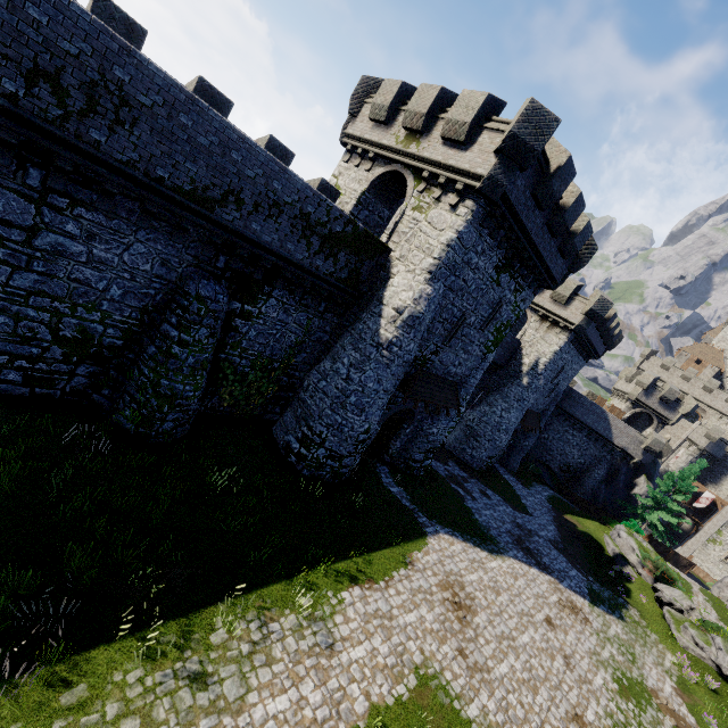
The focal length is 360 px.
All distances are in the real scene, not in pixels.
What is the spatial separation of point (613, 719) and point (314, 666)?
42.4 ft

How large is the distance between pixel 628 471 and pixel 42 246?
53299 millimetres

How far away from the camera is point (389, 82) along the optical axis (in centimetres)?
1725

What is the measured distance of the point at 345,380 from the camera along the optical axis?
1577 centimetres

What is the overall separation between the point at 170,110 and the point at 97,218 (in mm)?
3530

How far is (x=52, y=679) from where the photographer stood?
21.3 feet

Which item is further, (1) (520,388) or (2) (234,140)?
(1) (520,388)

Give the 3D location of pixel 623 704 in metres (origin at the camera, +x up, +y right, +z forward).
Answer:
(-13.86, 10.58, 14.81)

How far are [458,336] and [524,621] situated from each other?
13.2 m

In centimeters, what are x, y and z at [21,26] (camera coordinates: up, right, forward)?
(672, -683, 725)

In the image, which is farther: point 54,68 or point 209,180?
point 209,180

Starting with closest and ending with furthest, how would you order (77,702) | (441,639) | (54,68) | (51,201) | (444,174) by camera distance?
(77,702) < (54,68) < (51,201) < (441,639) < (444,174)

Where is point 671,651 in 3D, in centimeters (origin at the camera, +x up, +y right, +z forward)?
(-1658, 1776, 2102)

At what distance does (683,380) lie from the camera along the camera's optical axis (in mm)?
57250

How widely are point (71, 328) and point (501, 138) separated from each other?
632 inches

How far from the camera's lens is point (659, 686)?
57.5 ft

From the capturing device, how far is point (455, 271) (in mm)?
15641

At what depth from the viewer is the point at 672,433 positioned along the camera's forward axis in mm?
53969

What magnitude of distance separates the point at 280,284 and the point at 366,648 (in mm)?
12433

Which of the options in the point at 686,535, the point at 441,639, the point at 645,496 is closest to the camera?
the point at 441,639

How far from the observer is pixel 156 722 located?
22.1ft

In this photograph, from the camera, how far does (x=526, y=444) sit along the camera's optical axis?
37312mm
